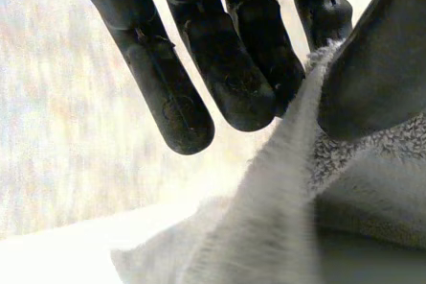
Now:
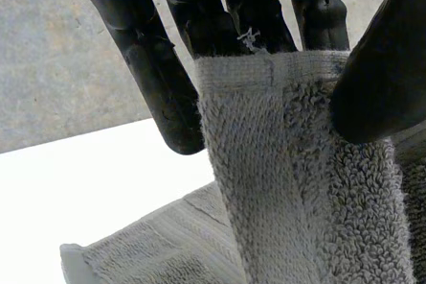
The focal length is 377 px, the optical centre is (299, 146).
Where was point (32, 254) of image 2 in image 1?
out of view
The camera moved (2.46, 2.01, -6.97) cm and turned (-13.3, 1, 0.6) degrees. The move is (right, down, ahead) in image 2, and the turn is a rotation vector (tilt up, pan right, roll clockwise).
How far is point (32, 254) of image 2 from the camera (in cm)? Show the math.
In image 1: out of view, so can't triangulate
Estimated depth ≈ 35.1 cm
